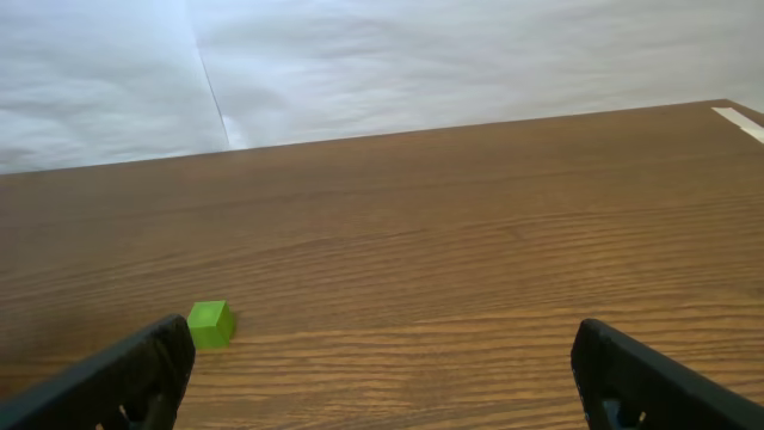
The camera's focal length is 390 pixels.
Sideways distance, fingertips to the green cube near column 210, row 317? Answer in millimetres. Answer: It's 142 mm left.
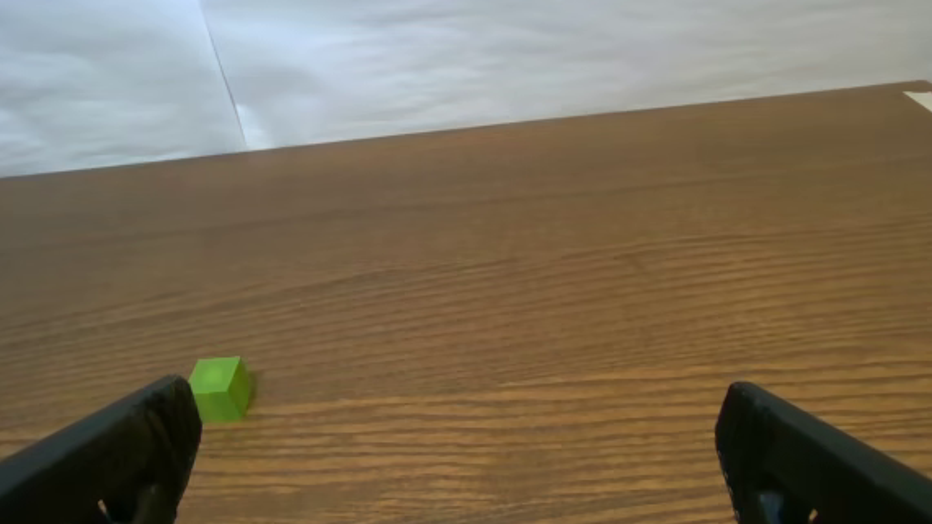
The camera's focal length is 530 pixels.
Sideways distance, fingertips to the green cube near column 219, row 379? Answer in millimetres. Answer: It's 144 mm left.
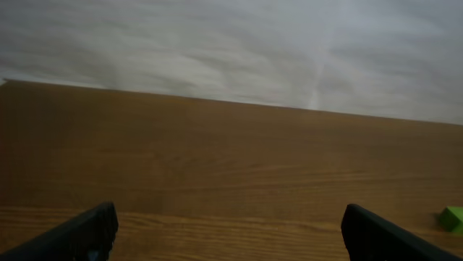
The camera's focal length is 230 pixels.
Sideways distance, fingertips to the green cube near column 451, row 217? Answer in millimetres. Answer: It's 315 mm right.
